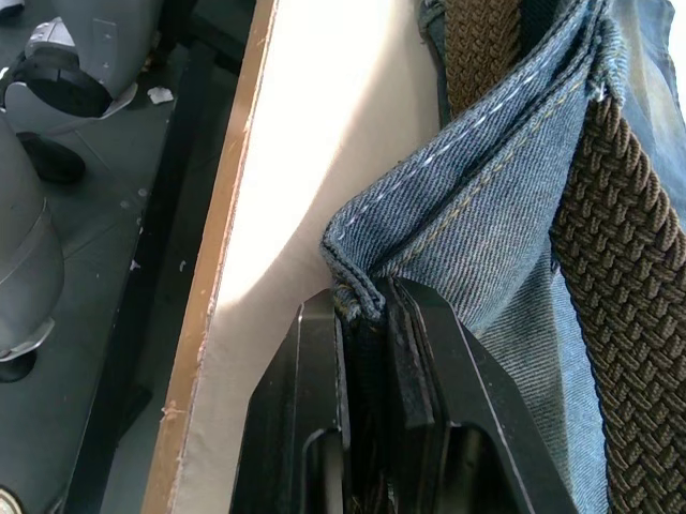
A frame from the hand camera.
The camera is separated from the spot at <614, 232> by 4.4 inches.
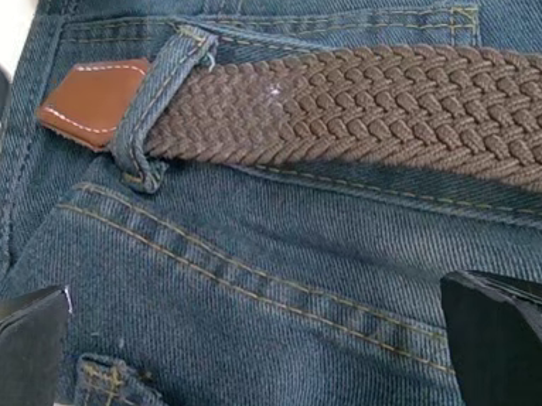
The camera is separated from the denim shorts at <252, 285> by 5.2 inches.
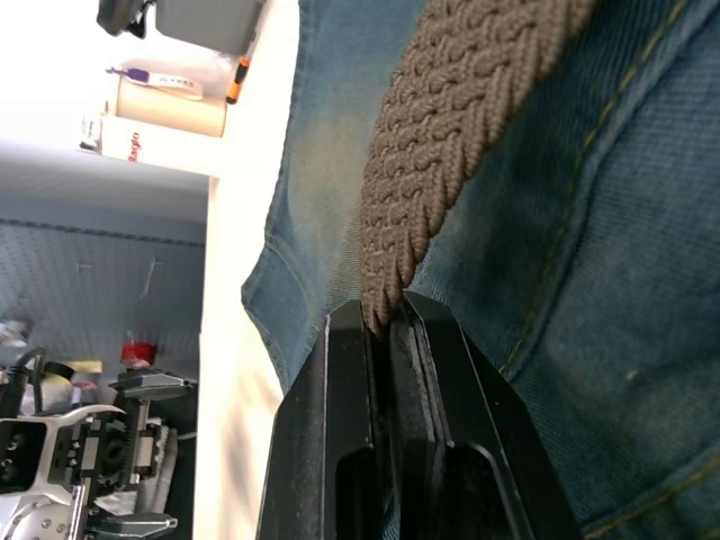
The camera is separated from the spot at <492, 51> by 2.6 inches.
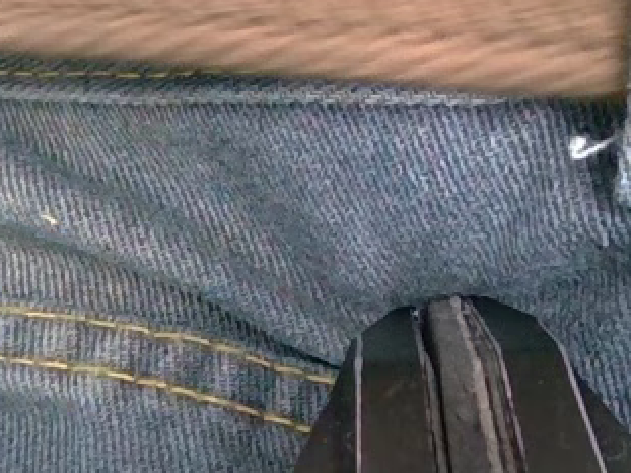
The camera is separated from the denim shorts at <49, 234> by 4.1 inches.
